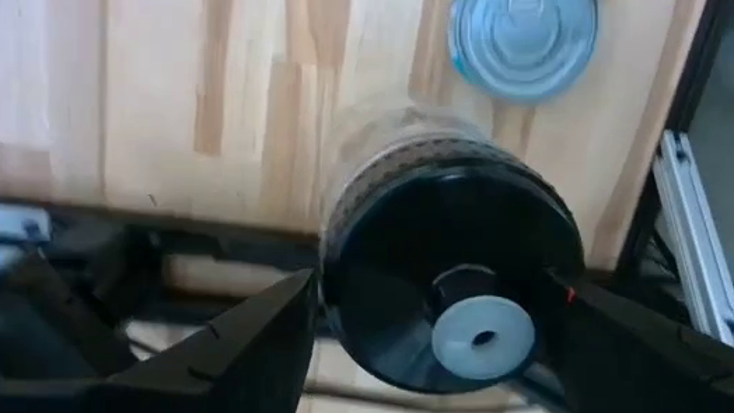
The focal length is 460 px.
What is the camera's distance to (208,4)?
273 mm

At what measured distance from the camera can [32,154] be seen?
0.965 feet

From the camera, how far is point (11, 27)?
10.68 inches

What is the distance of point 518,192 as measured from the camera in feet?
0.340

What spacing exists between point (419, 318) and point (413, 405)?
0.295 meters

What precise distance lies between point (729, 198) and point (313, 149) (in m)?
1.432

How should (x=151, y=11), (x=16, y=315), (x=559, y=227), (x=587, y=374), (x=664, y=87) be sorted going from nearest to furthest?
(x=587, y=374), (x=559, y=227), (x=16, y=315), (x=151, y=11), (x=664, y=87)

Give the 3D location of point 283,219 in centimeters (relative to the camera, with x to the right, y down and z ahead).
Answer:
(-5.7, 0.9, 31.7)

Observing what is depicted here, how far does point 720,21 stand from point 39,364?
418 mm

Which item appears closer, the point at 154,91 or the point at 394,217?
the point at 394,217

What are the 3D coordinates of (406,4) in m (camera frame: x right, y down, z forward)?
(0.025, -0.124, 0.278)

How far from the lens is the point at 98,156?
297mm

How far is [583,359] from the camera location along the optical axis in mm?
85

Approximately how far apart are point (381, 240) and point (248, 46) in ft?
0.722

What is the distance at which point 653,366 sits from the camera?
0.066 meters

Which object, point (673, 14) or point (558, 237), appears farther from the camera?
point (673, 14)

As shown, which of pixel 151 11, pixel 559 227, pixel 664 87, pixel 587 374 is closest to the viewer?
pixel 587 374

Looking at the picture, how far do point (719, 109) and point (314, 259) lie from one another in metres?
1.333

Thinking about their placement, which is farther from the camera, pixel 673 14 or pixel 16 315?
pixel 673 14

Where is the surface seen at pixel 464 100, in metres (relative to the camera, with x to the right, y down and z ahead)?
(0.065, -0.070, 0.298)

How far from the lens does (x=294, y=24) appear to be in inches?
10.96

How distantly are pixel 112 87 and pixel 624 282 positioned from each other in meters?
0.370

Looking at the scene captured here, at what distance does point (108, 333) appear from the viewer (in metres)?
0.202
